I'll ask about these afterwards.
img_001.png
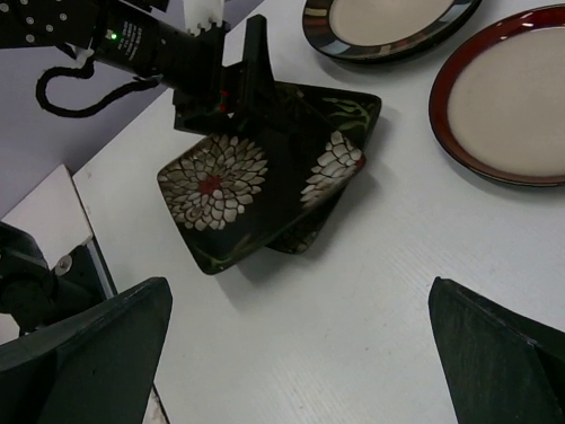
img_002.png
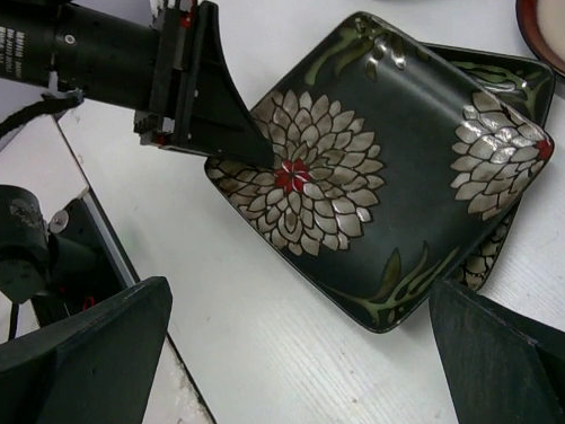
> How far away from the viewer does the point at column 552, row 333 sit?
Roughly 8.9 cm.
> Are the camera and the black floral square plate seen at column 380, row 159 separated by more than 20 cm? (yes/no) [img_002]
Yes
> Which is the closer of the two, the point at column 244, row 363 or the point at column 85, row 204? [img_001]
The point at column 244, row 363 is closer to the camera.
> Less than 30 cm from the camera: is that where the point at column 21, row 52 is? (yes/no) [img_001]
No
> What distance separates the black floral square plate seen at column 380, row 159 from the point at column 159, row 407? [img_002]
It comes to 28.8 cm.
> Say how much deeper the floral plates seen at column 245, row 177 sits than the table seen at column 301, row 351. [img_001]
Roughly 8.0 cm.
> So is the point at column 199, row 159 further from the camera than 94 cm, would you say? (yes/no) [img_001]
No
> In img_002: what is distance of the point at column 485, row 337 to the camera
That's 10.0 cm.
